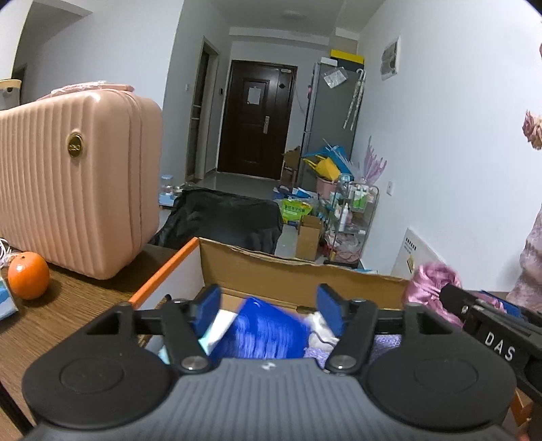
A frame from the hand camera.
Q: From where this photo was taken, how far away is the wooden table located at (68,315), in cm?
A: approx. 20.6 cm
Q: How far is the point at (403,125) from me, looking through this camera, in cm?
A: approx. 139.2 cm
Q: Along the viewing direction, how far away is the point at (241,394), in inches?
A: approx. 1.9 in
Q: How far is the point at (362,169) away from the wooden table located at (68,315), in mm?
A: approx. 2315 mm
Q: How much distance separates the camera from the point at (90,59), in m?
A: approx. 1.863 m
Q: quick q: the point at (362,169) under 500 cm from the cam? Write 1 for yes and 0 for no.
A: 1
